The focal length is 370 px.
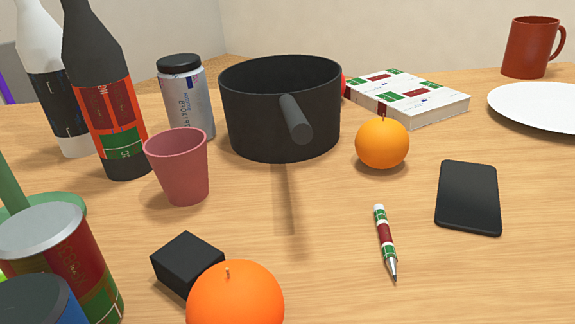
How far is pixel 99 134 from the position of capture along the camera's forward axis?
522 millimetres

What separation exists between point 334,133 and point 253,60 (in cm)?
20.8

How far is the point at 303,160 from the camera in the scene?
57.5 centimetres

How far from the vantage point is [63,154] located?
646 mm

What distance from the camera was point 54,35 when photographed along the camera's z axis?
1.818ft

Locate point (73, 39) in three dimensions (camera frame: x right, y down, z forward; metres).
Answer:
(-0.268, -0.153, 0.463)

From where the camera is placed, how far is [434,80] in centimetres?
83.2

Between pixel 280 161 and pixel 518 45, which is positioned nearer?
pixel 280 161

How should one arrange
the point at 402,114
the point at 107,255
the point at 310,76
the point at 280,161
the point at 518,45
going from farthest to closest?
the point at 518,45 > the point at 310,76 > the point at 402,114 > the point at 280,161 > the point at 107,255

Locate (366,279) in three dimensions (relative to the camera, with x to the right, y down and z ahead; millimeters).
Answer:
(80, 119, 372)

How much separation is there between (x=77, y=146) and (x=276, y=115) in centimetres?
35.7

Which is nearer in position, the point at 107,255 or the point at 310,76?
the point at 107,255

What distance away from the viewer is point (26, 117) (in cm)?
81.8

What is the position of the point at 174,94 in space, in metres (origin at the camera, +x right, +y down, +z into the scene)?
(-0.180, -0.108, 0.591)

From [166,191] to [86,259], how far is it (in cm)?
19.0

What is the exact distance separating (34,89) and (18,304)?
472mm

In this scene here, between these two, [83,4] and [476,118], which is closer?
[83,4]

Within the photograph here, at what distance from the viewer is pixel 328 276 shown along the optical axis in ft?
1.244

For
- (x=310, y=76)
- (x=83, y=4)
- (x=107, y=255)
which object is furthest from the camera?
(x=310, y=76)

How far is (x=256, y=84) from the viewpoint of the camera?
2.271 feet

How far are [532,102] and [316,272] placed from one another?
57.1cm

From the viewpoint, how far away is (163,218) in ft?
1.571

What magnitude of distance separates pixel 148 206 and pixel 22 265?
0.774 feet
